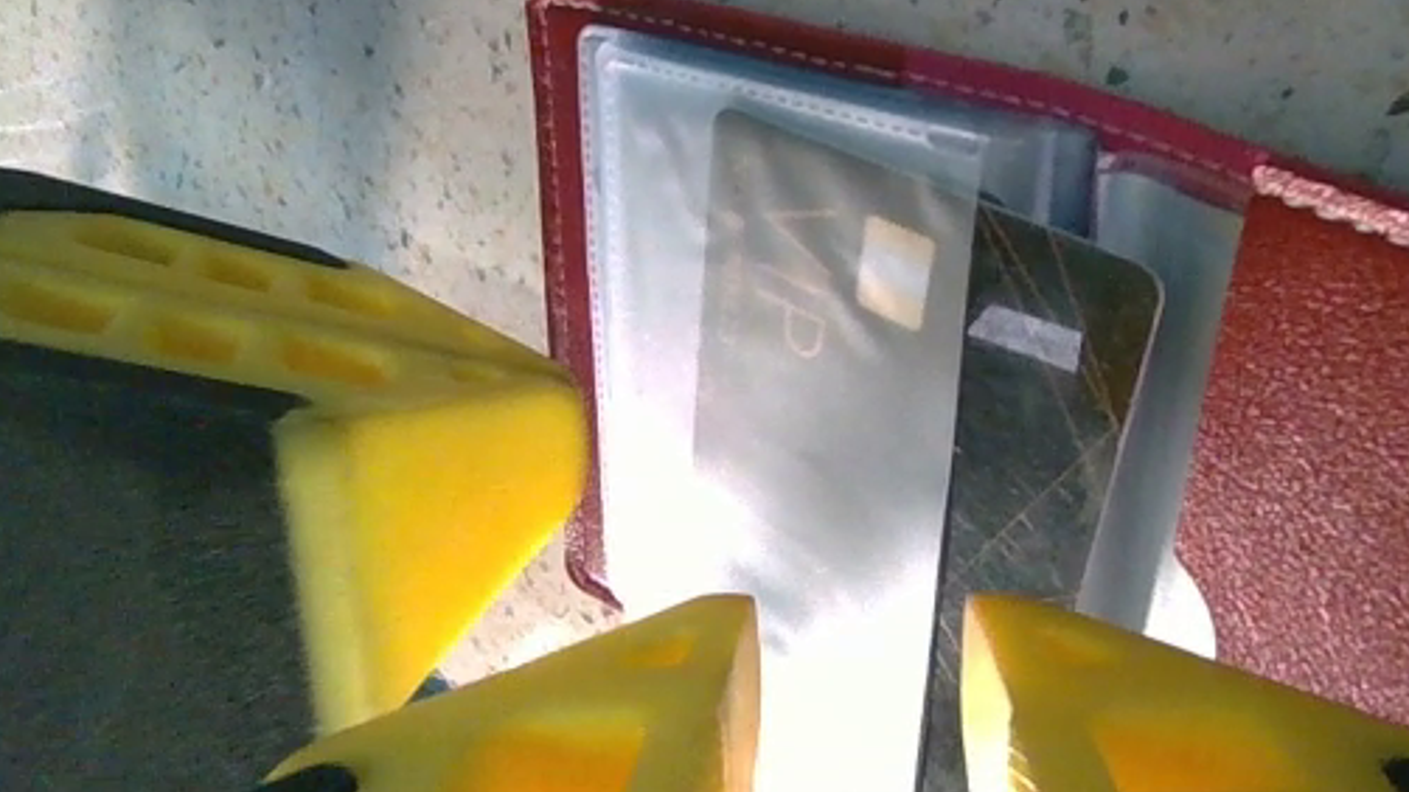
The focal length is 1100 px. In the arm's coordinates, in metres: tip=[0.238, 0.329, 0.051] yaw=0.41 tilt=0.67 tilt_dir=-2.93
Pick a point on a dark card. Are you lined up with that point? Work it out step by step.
Dark card: pixel (1059, 315)
Where the gripper would land if it went straight down: (1029, 499)
Offset right in the picture ~ 0.003 m
Offset up in the picture ~ 0.022 m
Picture right, in the arm's axes = (cos(yaw), sin(yaw)) = (cos(0.41), sin(0.41)) = (0.917, 0.399)
Picture up, in the arm's axes = (-sin(yaw), cos(yaw)) = (-0.399, 0.917)
Move = offset right * picture right + offset up * picture up = 0.003 * (0.917, 0.399) + 0.022 * (-0.399, 0.917) = (-0.006, 0.021) m
New position = tip + move = (0.238, 0.329) + (-0.006, 0.021) = (0.232, 0.350) m
Distance to move = sqrt((-0.006)**2 + 0.021**2) = 0.022 m
Lined up (within 0.02 m)? 0.022 >= 0.02, so no
